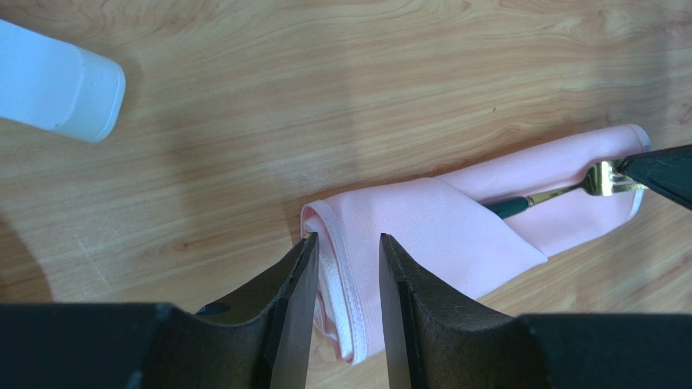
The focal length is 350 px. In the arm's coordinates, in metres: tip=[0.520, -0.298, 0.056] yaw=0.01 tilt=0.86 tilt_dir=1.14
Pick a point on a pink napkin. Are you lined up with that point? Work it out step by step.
Pink napkin: pixel (474, 247)
Where the gripper would land if lowered vertically: (332, 234)
Error right in the picture ≈ 0.089 m
Error up in the picture ≈ -0.017 m
Picture right, in the arm's axes = (cos(yaw), sin(yaw)) = (cos(0.01), sin(0.01)) = (1.000, 0.010)
Picture up, in the arm's axes = (-sin(yaw), cos(yaw)) = (-0.010, 1.000)
Move = error right × picture right + error up × picture up = 0.089 × (1.000, 0.010) + (-0.017) × (-0.010, 1.000) = (0.089, -0.016) m
Target = tip + move = (0.520, -0.298) + (0.089, -0.016) = (0.609, -0.314) m
Distance to move = √(0.089² + (-0.016)²) = 0.090 m
Lined up (within 0.02 m)? 0.090 ≥ 0.02, so no
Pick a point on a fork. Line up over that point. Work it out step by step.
Fork: pixel (604, 182)
Where the gripper would land if lowered vertically: (332, 234)
Error right in the picture ≈ 0.193 m
Error up in the picture ≈ 0.019 m
Picture right, in the arm's axes = (cos(yaw), sin(yaw)) = (cos(0.01), sin(0.01)) = (1.000, 0.010)
Picture up, in the arm's axes = (-sin(yaw), cos(yaw)) = (-0.010, 1.000)
Move = error right × picture right + error up × picture up = 0.193 × (1.000, 0.010) + 0.019 × (-0.010, 1.000) = (0.193, 0.021) m
Target = tip + move = (0.520, -0.298) + (0.193, 0.021) = (0.713, -0.277) m
Distance to move = √(0.193² + 0.021²) = 0.194 m
Already lined up (within 0.02 m)? 0.194 ≥ 0.02, so no
